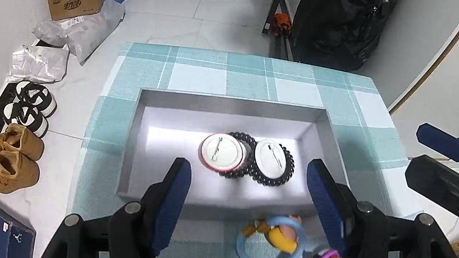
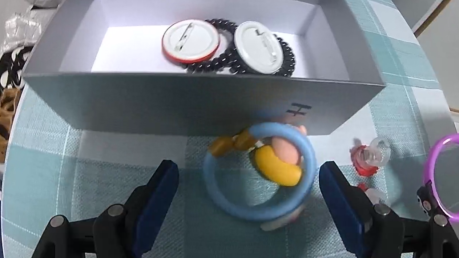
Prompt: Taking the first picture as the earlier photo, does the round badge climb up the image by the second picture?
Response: Yes

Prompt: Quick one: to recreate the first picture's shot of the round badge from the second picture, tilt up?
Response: Yes

